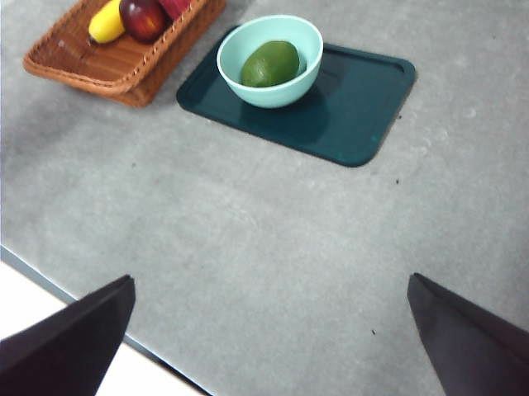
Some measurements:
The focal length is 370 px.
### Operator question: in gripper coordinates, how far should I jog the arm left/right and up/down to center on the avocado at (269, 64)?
0.2 cm left; 5.9 cm up

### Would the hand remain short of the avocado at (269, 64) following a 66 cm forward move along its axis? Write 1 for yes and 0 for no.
0

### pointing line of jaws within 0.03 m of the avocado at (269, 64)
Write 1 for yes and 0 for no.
0

